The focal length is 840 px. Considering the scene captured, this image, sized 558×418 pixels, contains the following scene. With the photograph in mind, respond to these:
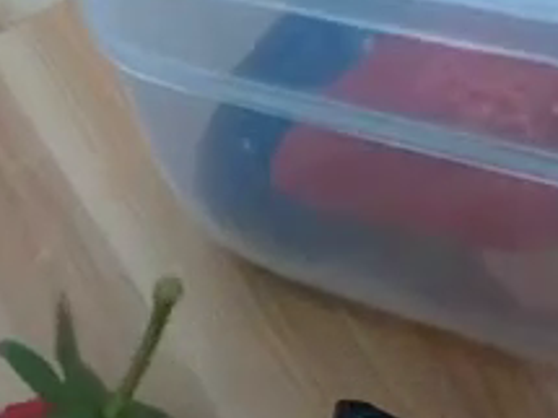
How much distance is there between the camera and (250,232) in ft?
0.432

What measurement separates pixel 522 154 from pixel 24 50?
0.405 ft

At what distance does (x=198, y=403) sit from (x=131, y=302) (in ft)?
0.074

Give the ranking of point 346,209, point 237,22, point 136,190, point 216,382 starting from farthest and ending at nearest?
point 136,190 → point 216,382 → point 346,209 → point 237,22

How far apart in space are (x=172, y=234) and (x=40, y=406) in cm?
4.1

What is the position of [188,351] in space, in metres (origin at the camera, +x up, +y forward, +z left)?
(-0.024, 0.140, 0.015)

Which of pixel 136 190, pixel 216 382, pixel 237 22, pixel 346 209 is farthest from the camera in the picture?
pixel 136 190

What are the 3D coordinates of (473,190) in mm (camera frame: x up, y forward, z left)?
(2, 98, -20)

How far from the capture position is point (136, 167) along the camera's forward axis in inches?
6.40

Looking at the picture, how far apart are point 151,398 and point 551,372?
0.061 metres

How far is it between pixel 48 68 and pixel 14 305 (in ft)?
0.188

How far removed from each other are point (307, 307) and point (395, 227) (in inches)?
1.49

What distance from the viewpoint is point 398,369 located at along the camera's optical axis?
13.7 cm

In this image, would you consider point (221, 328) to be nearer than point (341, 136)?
No

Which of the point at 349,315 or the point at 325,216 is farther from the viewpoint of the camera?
the point at 349,315

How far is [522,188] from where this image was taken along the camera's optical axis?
0.312 feet

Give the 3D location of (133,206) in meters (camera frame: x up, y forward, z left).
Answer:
(0.001, 0.157, 0.027)

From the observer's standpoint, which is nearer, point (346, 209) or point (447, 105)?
point (447, 105)

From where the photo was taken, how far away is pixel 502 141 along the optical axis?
0.090 metres

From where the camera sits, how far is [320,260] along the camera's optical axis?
0.426ft

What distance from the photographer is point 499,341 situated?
0.132 m

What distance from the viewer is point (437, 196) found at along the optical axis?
0.332 feet

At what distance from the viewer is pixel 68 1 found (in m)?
0.190
